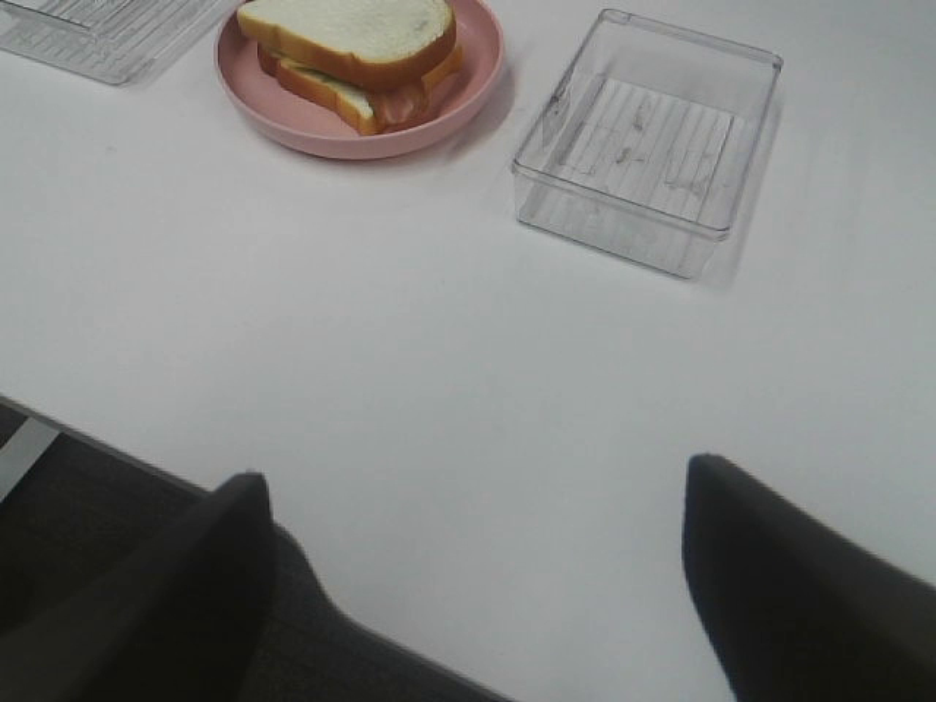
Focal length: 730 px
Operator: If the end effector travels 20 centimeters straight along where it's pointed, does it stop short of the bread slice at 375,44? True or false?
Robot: True
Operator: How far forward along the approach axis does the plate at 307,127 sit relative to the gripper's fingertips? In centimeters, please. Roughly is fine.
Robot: 43
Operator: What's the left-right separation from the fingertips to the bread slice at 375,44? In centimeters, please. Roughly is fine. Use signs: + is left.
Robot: +5
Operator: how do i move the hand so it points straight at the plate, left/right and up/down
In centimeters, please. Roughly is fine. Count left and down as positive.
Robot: (+10, -2)
